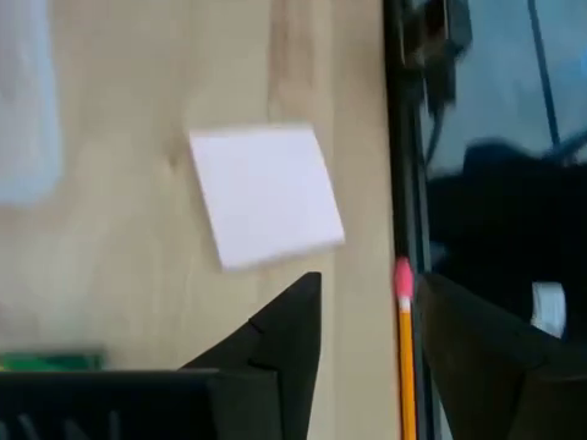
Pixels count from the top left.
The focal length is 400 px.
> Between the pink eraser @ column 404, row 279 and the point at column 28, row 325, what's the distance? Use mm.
About 202mm apart.
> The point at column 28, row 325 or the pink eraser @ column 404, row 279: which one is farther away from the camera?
The pink eraser @ column 404, row 279 is the farther one.
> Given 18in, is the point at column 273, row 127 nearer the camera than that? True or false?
True
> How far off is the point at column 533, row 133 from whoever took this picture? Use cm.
Depth: 170.8cm.
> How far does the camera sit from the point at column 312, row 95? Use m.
Approximately 0.269m.
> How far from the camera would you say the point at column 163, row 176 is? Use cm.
Roughly 21.1cm from the viewpoint.
